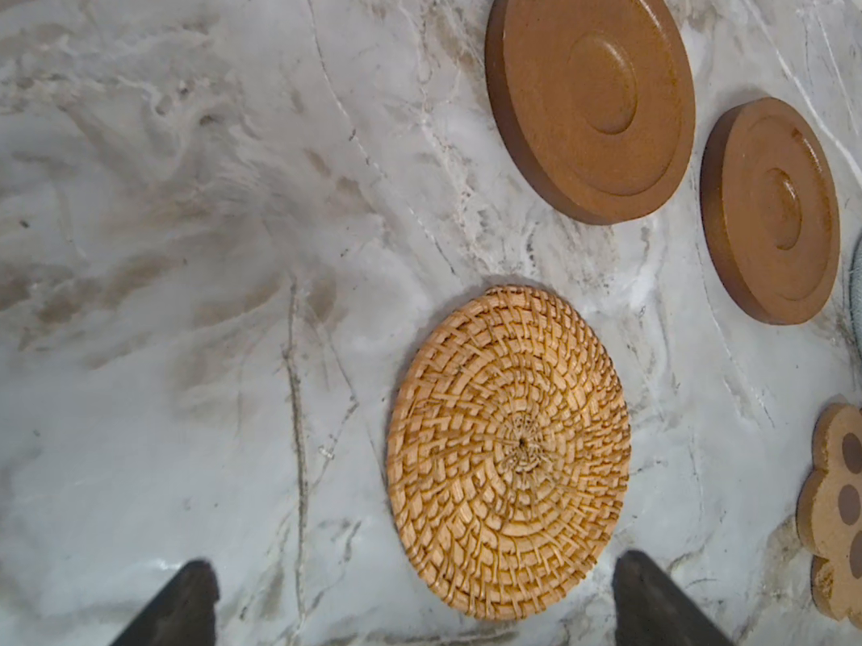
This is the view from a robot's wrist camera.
Input: Determine the left-right offset of the rattan coaster near column 512, row 452 from the fingertips.
Output: 0.03 metres to the right, more or less.
Input: How far must the end effector move forward until its tips are level with the rattan coaster near column 512, row 452?
Output: Estimated 0.08 metres.
